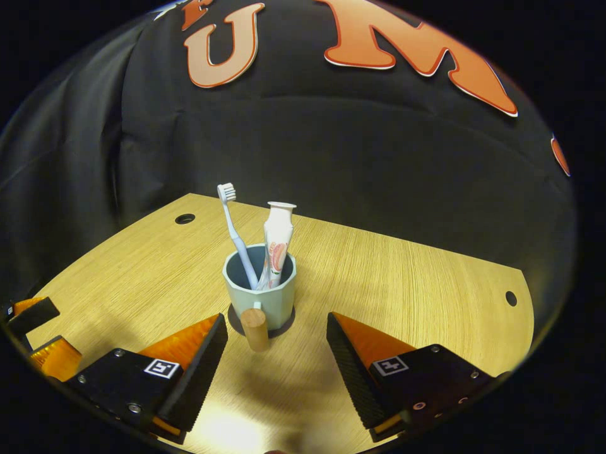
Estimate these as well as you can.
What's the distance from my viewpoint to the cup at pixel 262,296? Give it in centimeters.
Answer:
17.6 centimeters.
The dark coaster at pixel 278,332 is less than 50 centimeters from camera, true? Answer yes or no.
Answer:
Yes.
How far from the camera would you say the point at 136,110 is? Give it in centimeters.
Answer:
36.9 centimeters.
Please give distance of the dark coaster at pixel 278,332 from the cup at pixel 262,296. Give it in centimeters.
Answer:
9.6 centimeters.
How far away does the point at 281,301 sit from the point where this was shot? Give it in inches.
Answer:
7.7 inches.
